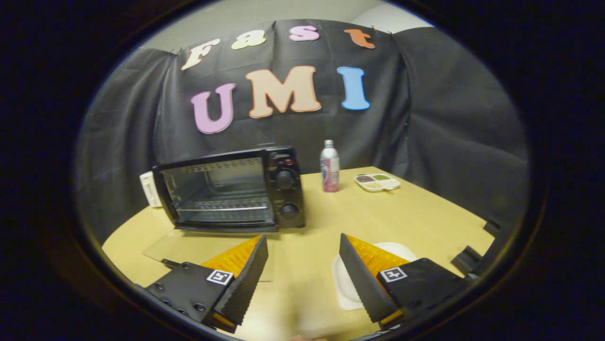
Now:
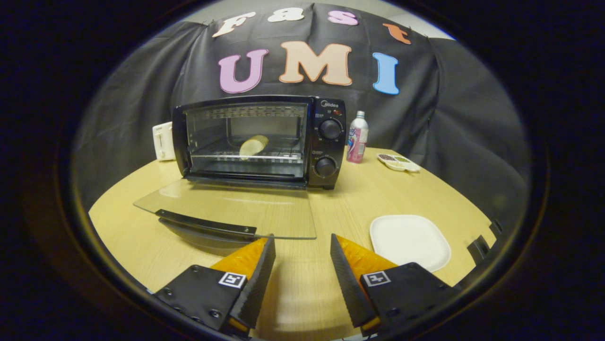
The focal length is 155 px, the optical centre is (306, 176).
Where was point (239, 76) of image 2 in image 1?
[213, 115]
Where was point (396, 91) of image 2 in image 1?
[366, 104]
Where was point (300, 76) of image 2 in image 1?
[269, 109]
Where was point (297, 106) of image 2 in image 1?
[255, 158]
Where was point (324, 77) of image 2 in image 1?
[293, 106]
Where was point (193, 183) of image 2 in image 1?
[184, 231]
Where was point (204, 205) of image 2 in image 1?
[196, 251]
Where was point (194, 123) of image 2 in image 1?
[172, 180]
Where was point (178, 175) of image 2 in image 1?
[170, 225]
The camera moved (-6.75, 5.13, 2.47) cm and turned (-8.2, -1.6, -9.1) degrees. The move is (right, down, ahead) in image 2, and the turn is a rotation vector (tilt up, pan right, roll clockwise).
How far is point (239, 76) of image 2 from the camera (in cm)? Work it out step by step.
Match in image 1: (213, 115)
Lens distortion: too large to triangulate
Depth by eye ≈ 56.8 cm
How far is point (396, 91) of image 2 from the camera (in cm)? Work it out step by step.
Match in image 1: (366, 104)
Lens distortion: too large to triangulate
Depth by eye ≈ 59.0 cm
